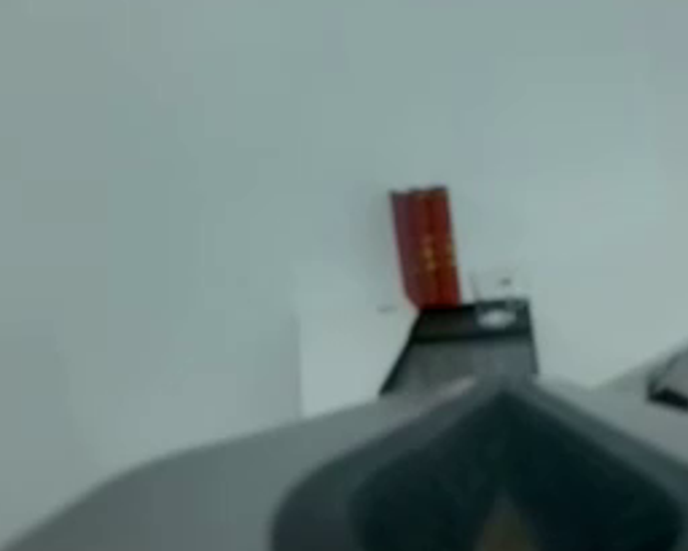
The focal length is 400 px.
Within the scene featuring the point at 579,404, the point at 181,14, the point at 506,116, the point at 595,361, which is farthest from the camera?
the point at 506,116

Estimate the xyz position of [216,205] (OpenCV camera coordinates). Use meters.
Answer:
(-0.294, -0.150, 0.961)

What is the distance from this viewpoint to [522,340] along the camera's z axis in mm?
648

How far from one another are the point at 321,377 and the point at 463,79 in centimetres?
78.5

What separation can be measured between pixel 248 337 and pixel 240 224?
26.7cm

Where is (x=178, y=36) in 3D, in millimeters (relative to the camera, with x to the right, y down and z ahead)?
(-414, -515, 865)

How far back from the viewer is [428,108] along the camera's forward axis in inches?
37.41

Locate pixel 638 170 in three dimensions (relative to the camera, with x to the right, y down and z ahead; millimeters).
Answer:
(945, -317, 1053)

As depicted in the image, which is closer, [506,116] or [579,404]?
[579,404]

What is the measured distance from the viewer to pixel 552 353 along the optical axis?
0.60 meters

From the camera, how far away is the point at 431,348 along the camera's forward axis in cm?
71.1

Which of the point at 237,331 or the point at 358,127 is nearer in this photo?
the point at 358,127

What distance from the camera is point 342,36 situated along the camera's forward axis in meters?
0.89

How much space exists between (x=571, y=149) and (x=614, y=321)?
626mm

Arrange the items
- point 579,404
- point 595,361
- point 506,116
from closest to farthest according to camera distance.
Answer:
point 579,404 → point 595,361 → point 506,116

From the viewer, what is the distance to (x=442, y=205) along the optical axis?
839 mm

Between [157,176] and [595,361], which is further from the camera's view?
[157,176]

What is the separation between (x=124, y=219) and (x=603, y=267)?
1157mm

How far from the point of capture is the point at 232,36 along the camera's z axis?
2.873 ft

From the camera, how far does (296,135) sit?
94.1 centimetres

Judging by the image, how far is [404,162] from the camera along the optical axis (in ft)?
3.21

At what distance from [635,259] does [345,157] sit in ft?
2.62

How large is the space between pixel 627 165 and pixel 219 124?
119.4 centimetres
